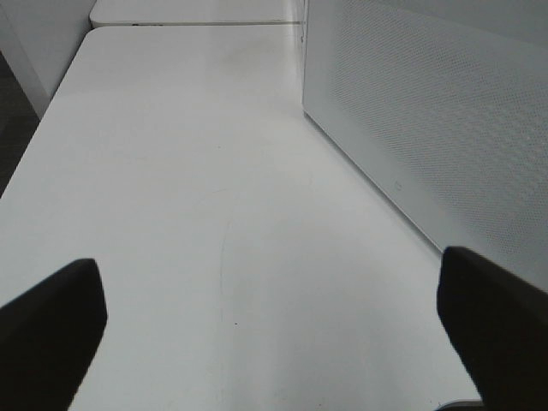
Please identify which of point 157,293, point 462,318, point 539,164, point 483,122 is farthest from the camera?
point 157,293

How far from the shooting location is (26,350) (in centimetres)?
8.6

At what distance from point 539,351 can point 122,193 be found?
44.9 centimetres

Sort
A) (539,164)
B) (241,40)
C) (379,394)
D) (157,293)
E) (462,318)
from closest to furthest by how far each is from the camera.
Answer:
(462,318)
(539,164)
(379,394)
(157,293)
(241,40)

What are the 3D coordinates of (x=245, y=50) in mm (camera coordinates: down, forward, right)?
(-214, 662, -42)

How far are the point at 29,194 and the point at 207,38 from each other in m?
0.37

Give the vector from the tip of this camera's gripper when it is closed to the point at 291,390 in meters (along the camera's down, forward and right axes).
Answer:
(0.128, 0.212, 0.015)

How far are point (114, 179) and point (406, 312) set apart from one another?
341 mm

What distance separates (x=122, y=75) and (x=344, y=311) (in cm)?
46.6

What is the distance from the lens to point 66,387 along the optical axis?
10.1 cm

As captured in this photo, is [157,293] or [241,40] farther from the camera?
[241,40]

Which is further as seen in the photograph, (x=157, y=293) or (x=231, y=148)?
(x=231, y=148)

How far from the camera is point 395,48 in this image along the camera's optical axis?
36.2cm

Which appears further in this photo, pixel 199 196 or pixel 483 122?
pixel 199 196

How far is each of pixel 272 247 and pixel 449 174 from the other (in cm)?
17.7

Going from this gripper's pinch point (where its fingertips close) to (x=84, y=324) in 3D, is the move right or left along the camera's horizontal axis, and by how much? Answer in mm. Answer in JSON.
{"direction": "left", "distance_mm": 48}

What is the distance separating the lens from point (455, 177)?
35.4 centimetres

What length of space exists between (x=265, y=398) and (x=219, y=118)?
1.132 ft

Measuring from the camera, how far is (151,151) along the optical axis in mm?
516

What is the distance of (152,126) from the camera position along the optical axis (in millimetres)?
548

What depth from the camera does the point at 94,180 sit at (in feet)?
1.60

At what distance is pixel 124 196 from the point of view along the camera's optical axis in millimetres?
471

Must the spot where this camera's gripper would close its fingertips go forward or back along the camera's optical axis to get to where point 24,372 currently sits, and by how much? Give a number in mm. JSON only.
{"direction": "back", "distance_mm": 35}

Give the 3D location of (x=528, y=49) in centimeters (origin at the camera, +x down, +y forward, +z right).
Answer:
(-8.4, 25.9, 15.6)

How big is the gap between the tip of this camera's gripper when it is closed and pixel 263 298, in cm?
27.4

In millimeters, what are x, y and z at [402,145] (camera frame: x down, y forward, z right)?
(-39, 402, 123)

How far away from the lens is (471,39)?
11.53 inches
